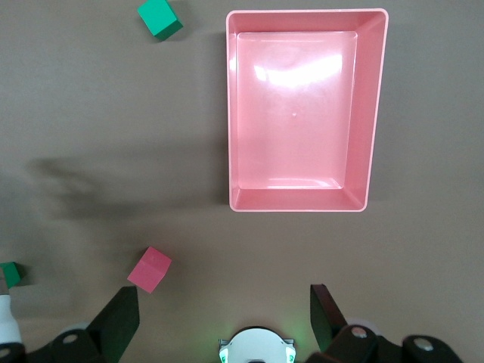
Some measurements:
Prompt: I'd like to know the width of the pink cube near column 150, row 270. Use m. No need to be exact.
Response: I'd say 0.06 m.

